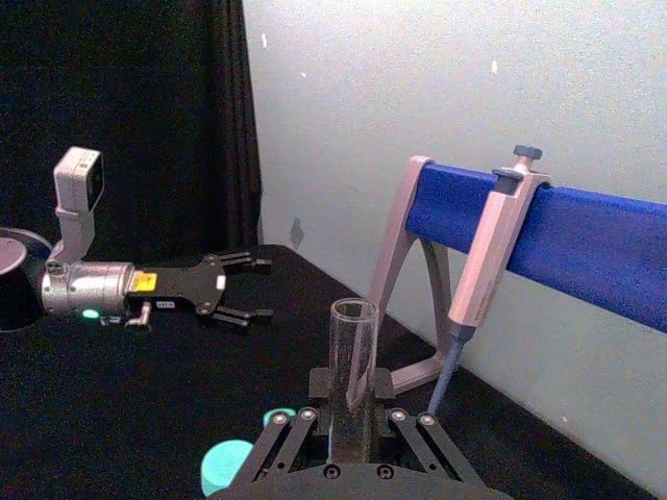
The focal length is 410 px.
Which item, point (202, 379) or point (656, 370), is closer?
point (656, 370)

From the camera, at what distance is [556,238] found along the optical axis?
10.96 inches

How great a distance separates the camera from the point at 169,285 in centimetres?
42.9

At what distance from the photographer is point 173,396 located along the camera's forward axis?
0.461 meters

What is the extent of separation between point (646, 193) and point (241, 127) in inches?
33.22

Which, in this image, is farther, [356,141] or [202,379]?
[356,141]

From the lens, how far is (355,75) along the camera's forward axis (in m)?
0.628

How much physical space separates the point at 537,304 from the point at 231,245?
0.791m

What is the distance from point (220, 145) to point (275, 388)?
69.0 cm

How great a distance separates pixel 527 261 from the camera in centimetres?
29.3

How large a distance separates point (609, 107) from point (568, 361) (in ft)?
0.794

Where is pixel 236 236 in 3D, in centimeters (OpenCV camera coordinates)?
(-24.4, -3.4, 105.8)

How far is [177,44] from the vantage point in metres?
0.892

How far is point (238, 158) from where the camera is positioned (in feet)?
3.285

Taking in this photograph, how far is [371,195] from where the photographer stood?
65.0 centimetres

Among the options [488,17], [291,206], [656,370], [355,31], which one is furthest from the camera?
[291,206]

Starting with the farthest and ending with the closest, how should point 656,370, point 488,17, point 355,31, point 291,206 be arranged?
point 291,206 → point 355,31 → point 488,17 → point 656,370

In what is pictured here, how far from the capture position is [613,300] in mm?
246

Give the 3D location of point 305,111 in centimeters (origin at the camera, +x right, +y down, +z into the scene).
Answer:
(-4.8, -26.3, 77.9)

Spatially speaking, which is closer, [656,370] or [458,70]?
[656,370]

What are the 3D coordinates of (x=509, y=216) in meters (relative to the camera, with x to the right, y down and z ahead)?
(0.124, -0.024, 0.286)

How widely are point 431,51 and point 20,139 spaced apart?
79.5 cm

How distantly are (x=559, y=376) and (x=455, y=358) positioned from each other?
17.4 centimetres
